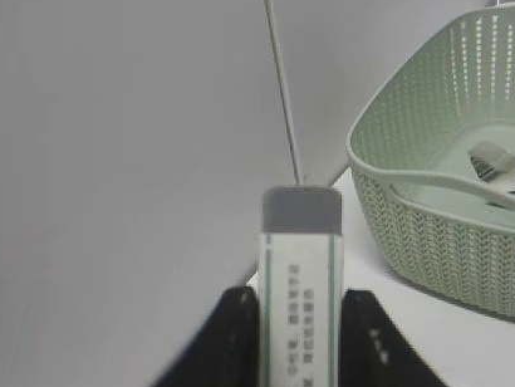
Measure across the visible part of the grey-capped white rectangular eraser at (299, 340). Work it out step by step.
Physical span ≈ 1.3 cm
Edge pixels: (260, 340), (338, 341)
Apparent span = √((338 - 260)² + (341 - 340)²) = 78 px
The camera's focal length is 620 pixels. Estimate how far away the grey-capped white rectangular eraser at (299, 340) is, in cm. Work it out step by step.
Distance = focal length × physical span / apparent span = 620 × 1.3 / 78 = 10.3 cm
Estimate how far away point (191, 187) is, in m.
0.333
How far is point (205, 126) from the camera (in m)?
0.332
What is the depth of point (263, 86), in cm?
36.9
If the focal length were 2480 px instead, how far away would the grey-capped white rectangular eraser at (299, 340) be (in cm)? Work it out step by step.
Distance = focal length × physical span / apparent span = 2480 × 1.3 / 78 = 41.3 cm
